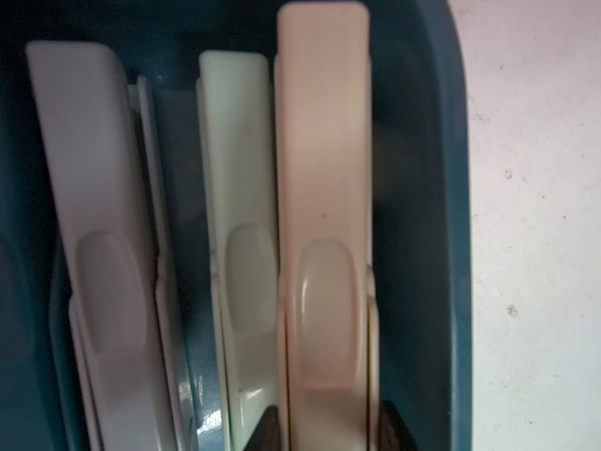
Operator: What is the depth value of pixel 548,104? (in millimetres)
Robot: about 162 millimetres
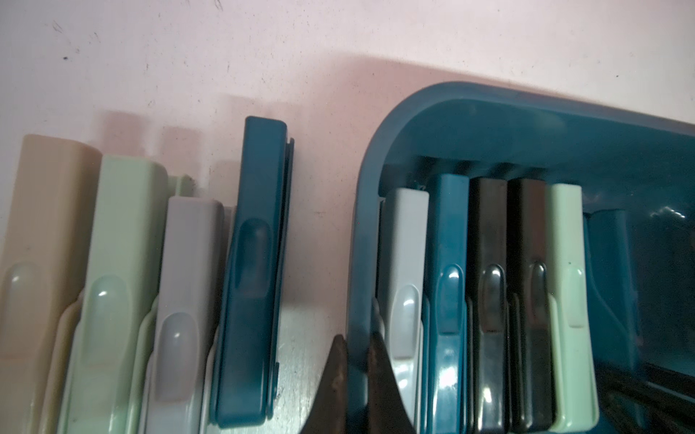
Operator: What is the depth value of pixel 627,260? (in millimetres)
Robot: about 159 millimetres
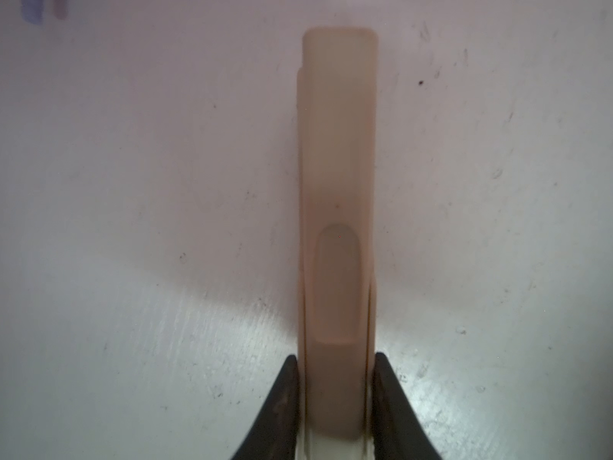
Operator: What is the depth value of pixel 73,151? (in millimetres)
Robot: about 114 millimetres
